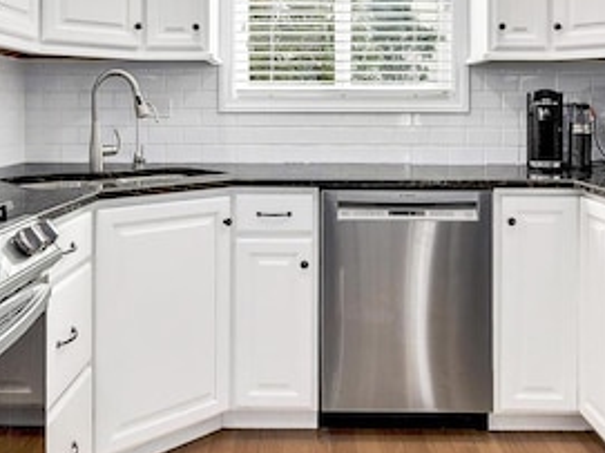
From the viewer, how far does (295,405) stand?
3116 mm

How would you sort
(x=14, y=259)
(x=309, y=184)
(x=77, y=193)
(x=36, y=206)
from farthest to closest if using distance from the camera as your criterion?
(x=309, y=184) > (x=77, y=193) > (x=36, y=206) > (x=14, y=259)

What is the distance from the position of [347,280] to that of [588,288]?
80 cm

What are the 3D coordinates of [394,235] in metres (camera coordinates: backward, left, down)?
(-3.05, -0.32, 0.03)

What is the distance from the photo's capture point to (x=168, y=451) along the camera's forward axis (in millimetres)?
2947

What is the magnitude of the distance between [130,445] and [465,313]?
1236 mm

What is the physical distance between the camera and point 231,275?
303 centimetres

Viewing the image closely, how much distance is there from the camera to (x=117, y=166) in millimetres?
3436

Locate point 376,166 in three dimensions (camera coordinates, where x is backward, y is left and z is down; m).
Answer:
(-3.56, -0.30, -0.26)

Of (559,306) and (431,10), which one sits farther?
(431,10)

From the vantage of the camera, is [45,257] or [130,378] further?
[130,378]

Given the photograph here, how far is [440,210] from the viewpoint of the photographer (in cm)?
306

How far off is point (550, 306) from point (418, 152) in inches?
35.9

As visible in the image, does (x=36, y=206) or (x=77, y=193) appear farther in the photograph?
(x=77, y=193)

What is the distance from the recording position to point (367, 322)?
10.1 feet

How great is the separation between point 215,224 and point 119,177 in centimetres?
41

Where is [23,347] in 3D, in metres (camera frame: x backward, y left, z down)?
(-1.69, 0.56, 0.24)

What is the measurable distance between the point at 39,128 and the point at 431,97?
167 centimetres

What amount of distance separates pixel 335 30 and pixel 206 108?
0.67 m

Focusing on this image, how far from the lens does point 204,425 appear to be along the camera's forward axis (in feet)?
10.0

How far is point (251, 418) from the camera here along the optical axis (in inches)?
125

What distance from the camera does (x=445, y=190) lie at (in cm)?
304

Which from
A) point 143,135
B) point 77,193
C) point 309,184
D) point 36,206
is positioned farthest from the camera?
point 143,135
